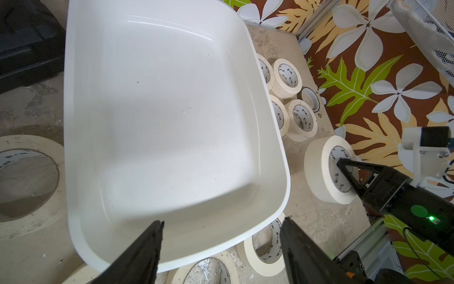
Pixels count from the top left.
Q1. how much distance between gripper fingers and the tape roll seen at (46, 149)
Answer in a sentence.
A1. Measured at the fingertips, my distance to the tape roll seen at (46, 149) is 26.6 cm.

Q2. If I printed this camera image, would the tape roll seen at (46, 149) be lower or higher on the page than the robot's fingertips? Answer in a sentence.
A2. The tape roll seen at (46, 149) is higher in the camera image.

